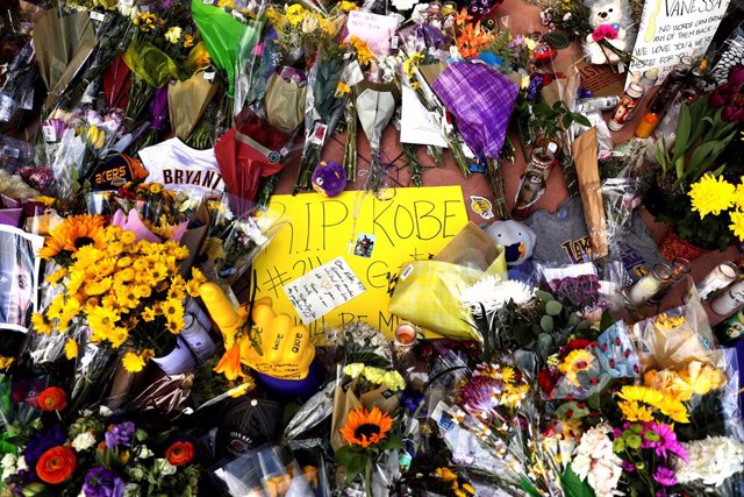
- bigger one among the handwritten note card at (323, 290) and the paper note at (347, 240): The paper note
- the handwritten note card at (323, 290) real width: 0.13 m
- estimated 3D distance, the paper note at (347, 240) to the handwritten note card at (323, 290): 0.18 m
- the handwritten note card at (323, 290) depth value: 1.83 m
